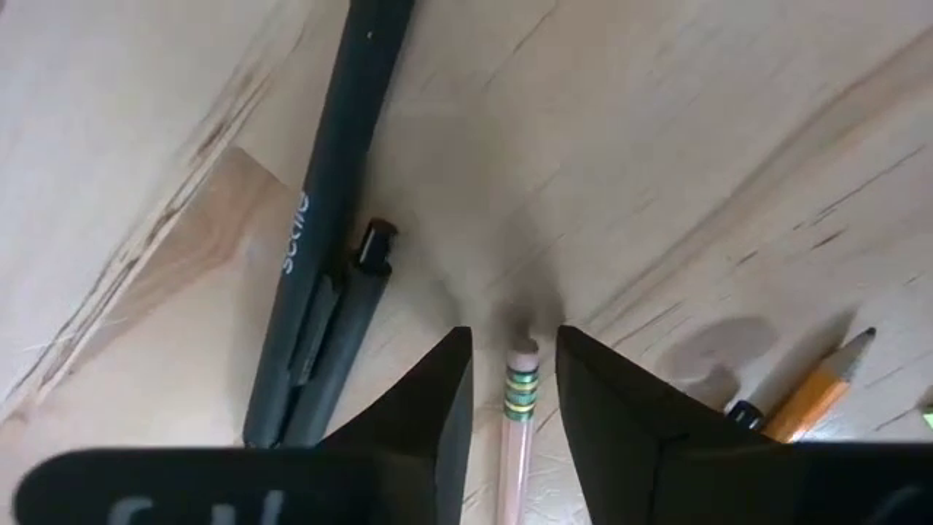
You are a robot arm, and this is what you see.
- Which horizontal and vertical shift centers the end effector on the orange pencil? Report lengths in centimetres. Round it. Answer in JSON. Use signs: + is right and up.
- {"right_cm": 7, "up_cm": -1}
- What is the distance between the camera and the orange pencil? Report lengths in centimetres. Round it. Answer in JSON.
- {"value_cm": 11}
